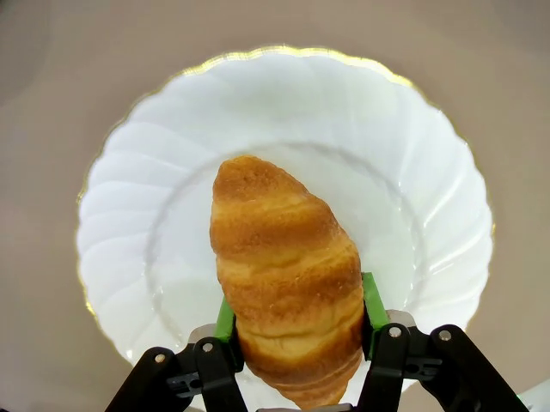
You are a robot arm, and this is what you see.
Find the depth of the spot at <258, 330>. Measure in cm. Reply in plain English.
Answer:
The depth is 11.2 cm.
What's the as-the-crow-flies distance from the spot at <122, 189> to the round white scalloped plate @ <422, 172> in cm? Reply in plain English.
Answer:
My estimate is 13.7 cm.
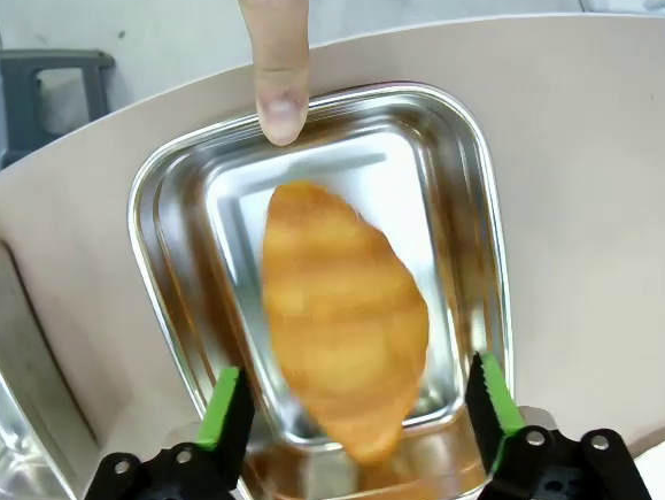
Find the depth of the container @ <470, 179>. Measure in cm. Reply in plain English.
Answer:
The depth is 14.3 cm.
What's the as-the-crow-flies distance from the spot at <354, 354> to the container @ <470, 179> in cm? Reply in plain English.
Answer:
My estimate is 7.8 cm.
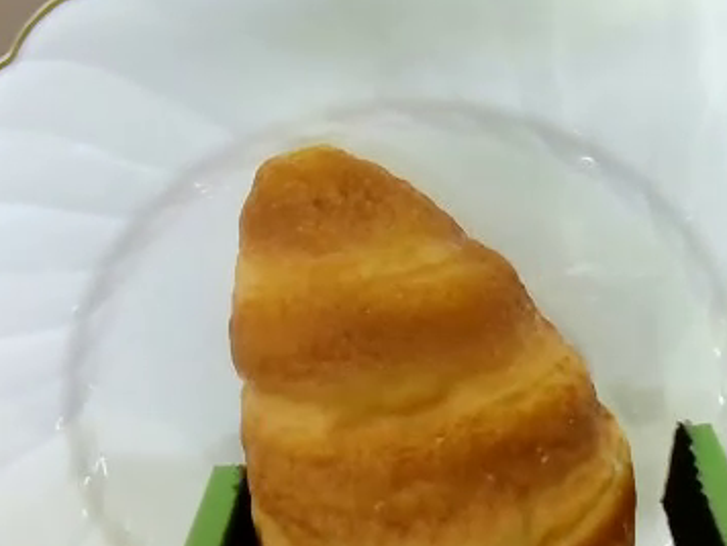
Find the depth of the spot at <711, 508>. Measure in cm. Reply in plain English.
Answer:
The depth is 11.0 cm.
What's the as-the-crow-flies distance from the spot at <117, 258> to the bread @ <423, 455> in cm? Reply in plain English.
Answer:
My estimate is 6.9 cm.
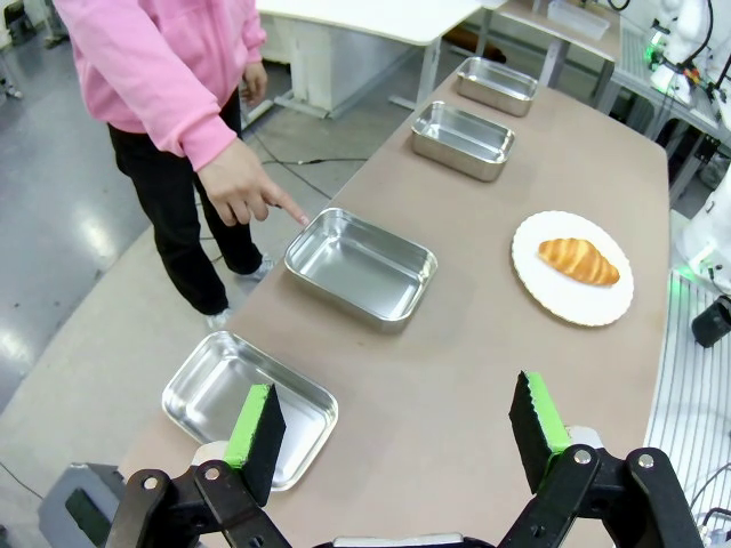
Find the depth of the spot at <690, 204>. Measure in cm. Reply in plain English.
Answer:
The depth is 198.1 cm.
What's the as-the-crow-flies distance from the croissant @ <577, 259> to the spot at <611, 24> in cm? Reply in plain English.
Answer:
My estimate is 185.5 cm.
